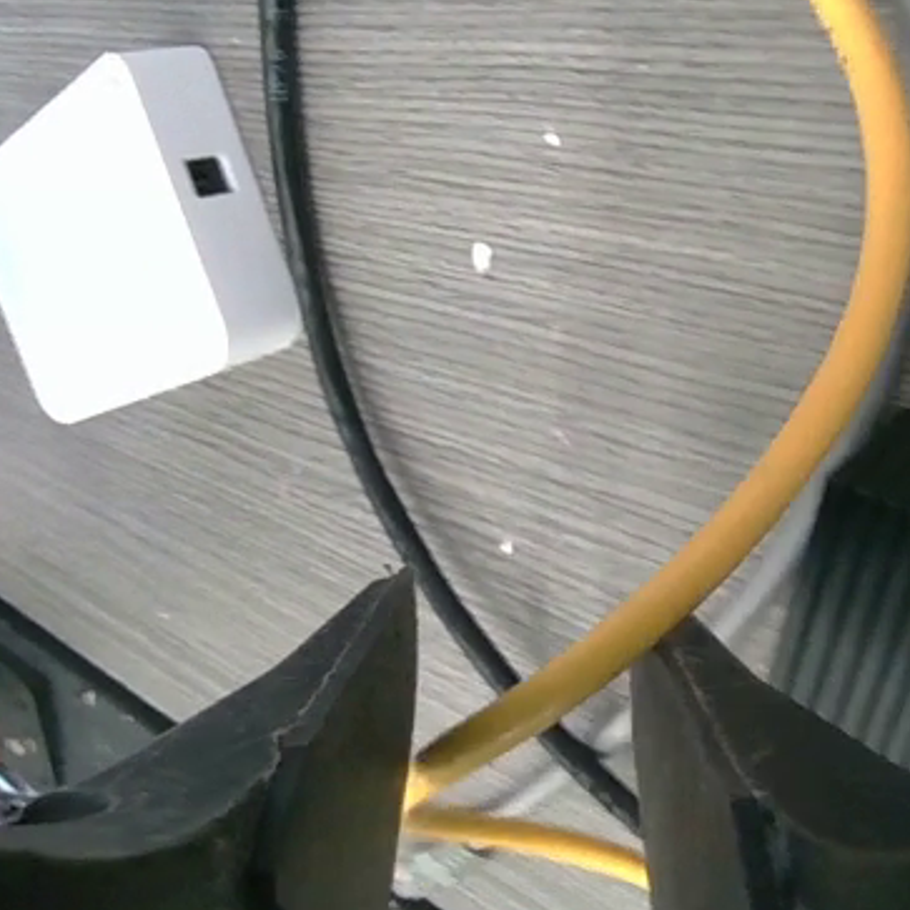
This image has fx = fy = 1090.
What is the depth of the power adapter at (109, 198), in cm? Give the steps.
Real span: about 7.0 cm
Edges: (69, 86), (177, 388)
Apparent span = sqrt((177 - 69)^2 + (388 - 86)^2) = 321 px
Depth = focal length * real span / apparent span = 1090 * 7.0 / 321 = 23.8 cm
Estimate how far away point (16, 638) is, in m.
0.451
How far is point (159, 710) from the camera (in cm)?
39.1
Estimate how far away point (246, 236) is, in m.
0.241
